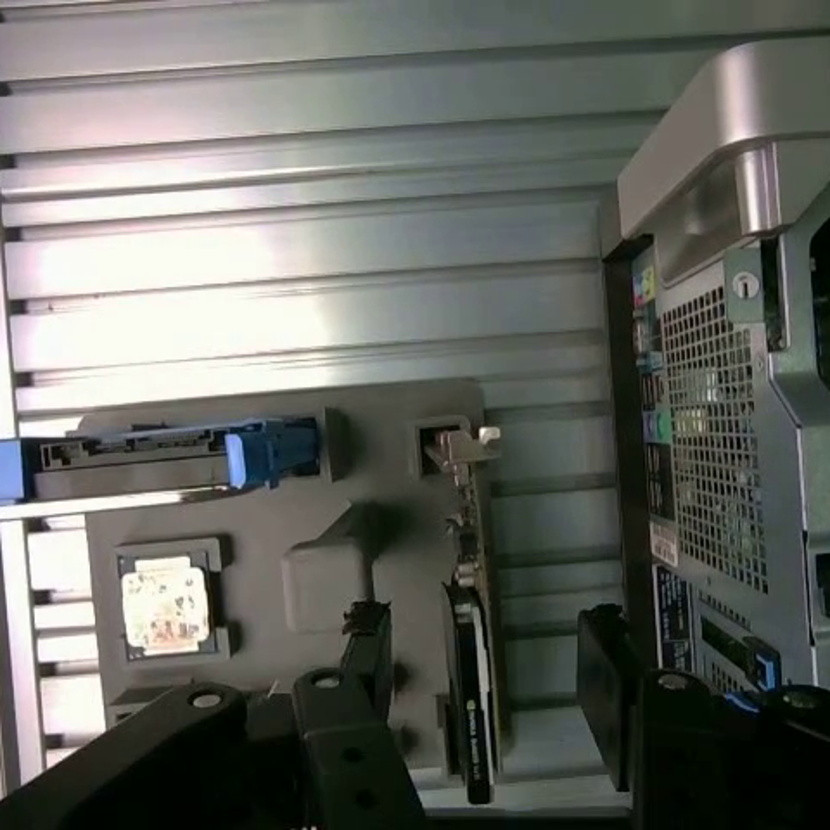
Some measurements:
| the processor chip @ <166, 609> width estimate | 4 centimeters |
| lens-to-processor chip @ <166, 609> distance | 35 centimeters |
